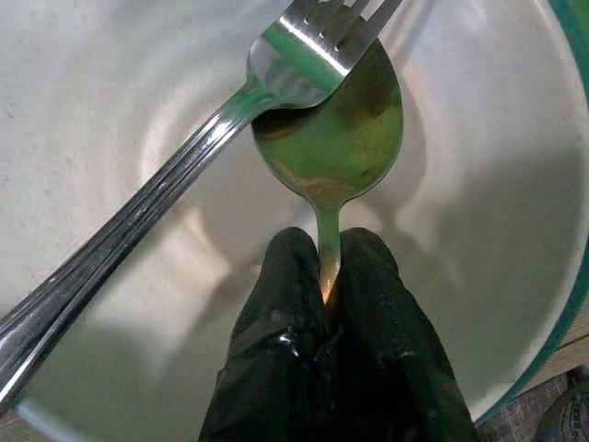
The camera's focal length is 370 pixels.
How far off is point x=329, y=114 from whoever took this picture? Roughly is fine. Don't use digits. four inches
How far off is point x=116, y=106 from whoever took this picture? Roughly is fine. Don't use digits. five inches
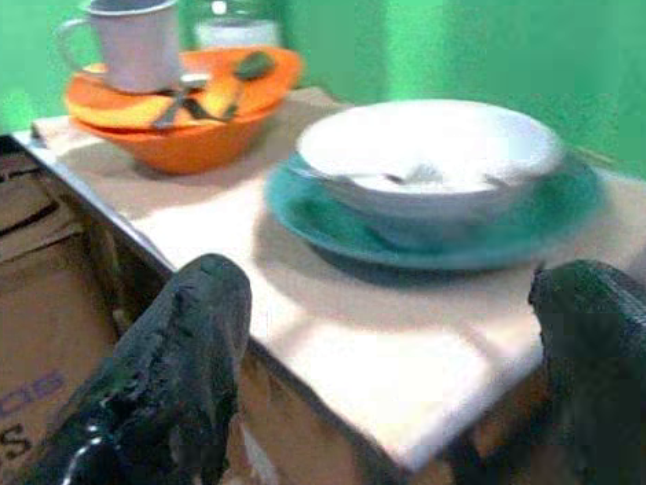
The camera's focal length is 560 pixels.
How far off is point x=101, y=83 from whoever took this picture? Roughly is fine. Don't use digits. twenty-one inches
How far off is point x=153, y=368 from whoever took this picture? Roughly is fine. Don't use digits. three inches
